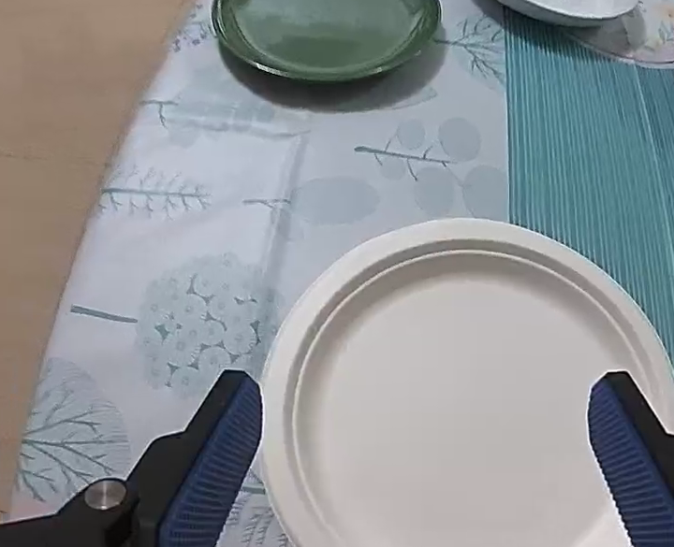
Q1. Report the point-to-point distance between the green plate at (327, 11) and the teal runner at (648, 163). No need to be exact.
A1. 272 millimetres

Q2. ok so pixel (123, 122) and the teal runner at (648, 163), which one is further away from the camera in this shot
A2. pixel (123, 122)

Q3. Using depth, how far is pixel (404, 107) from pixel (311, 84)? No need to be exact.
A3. 68 millimetres

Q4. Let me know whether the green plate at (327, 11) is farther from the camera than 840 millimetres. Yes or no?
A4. no

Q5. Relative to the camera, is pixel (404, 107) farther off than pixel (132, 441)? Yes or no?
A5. yes

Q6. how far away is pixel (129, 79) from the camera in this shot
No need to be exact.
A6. 1377 millimetres

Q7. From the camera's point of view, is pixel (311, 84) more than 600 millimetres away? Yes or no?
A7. no

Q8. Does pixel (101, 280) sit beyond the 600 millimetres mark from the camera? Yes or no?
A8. no

